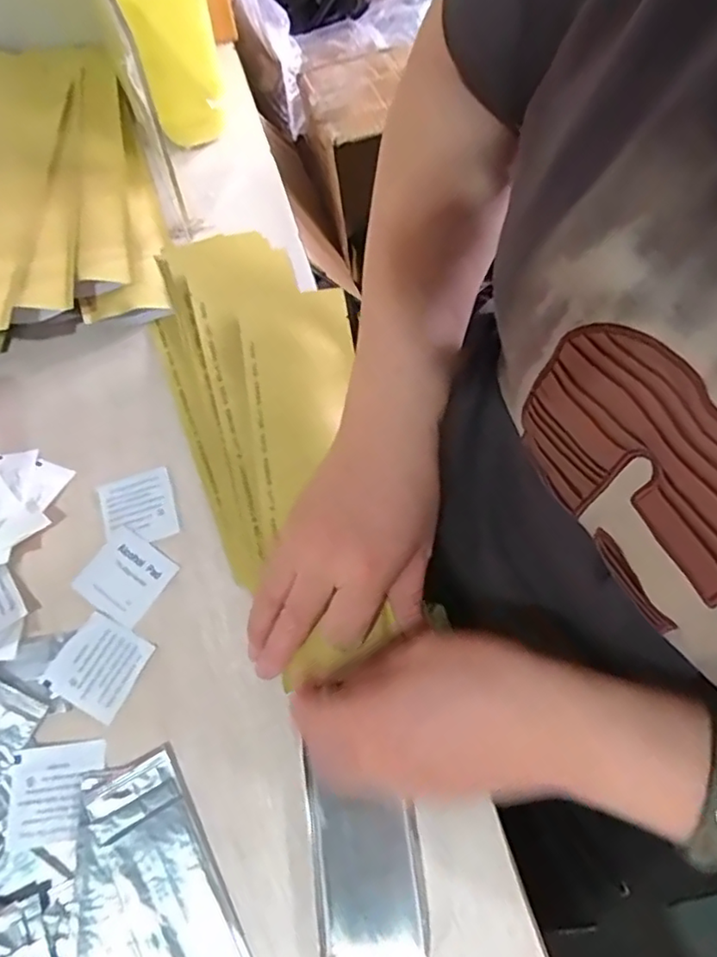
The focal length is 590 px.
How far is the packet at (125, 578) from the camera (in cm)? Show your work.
Edges: (150, 544), (98, 611)
Real size ≈ 5.4 cm
Size in the image = √((150 - 98)² + (611 - 544)²) = 85 px
Distance from the camera = focal length · real size / size in the image = 590 · 5.4 / 85 = 37.5 cm
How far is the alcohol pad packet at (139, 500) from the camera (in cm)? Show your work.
Edges: (102, 517), (175, 500)
Real size ≈ 5.1 cm
Size in the image = √((175 - 102)² + (517 - 500)²) = 75 px
Distance from the camera = focal length · real size / size in the image = 590 · 5.1 / 75 = 40.1 cm
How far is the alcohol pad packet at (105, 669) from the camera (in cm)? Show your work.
Edges: (123, 626), (73, 706)
Real size ≈ 5.7 cm
Size in the image = √((123 - 73)² + (706 - 626)²) = 94 px
Distance from the camera = focal length · real size / size in the image = 590 · 5.7 / 94 = 35.8 cm
